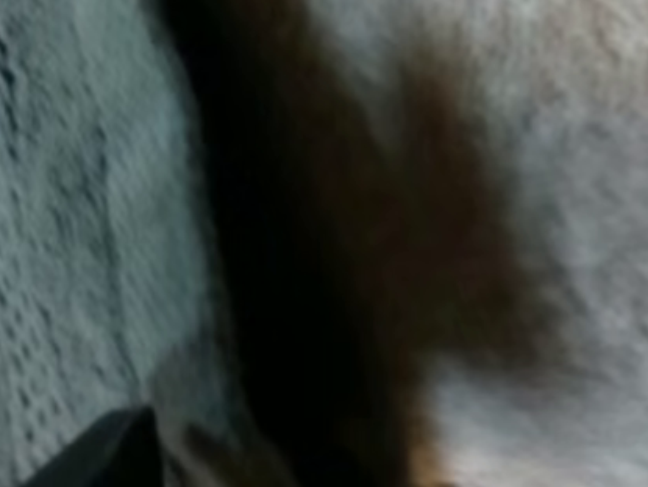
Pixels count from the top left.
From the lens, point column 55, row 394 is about 17 cm away.
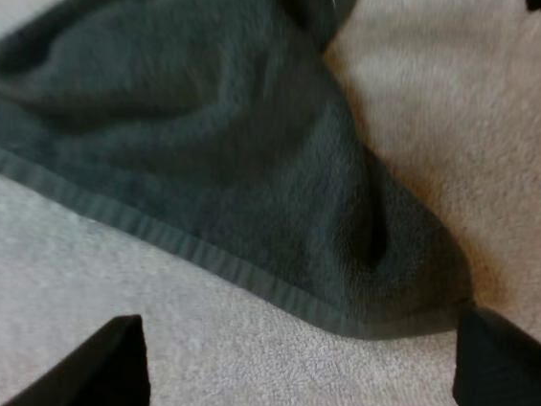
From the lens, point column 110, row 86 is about 29 cm away.
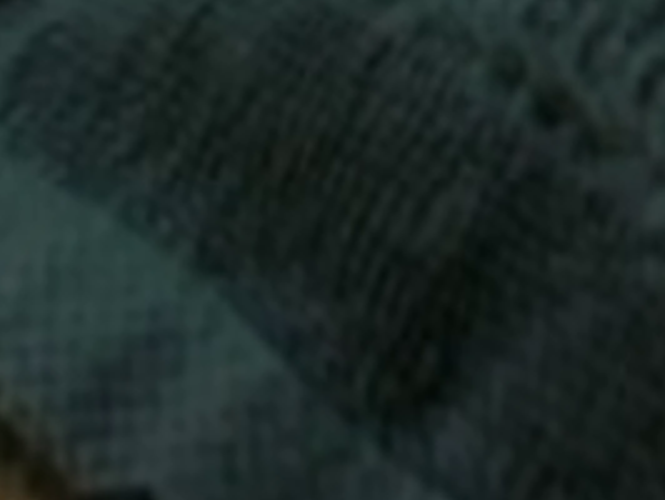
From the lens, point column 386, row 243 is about 13 cm away.
